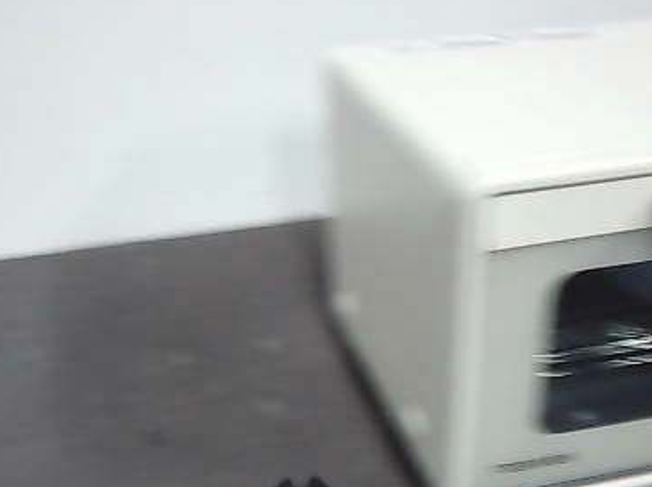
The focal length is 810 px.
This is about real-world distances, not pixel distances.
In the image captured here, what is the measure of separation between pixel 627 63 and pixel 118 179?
0.436 m

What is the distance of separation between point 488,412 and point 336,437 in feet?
0.487

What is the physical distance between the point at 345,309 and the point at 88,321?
0.704 feet

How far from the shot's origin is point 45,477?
0.461m

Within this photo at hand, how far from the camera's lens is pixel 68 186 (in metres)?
0.704

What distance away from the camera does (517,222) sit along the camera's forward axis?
31.7 cm

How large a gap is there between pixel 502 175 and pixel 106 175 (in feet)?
1.565

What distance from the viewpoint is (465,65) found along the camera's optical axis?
45.1 cm

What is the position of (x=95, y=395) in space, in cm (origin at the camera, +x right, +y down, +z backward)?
(-15.4, 10.2, -53.3)

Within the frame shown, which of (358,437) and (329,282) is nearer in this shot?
(358,437)

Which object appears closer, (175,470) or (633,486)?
(633,486)

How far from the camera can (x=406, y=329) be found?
40.7cm

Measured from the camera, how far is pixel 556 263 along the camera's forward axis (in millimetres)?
332

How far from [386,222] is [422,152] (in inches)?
2.70

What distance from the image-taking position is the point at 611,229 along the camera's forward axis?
330 millimetres

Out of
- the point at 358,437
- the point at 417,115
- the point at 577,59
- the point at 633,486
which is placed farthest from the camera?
the point at 358,437

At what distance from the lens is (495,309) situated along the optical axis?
0.335 m

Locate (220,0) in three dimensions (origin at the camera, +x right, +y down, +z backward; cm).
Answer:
(-8.6, -19.6, -67.3)

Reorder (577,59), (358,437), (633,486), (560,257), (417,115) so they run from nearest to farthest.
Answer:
(560,257) < (417,115) < (633,486) < (577,59) < (358,437)

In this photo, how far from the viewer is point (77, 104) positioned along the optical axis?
2.219 feet

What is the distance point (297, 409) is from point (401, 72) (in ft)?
0.717

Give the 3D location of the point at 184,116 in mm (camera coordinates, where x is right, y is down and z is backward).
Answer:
(-122, -109, -706)

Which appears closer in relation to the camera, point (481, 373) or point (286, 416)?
point (481, 373)
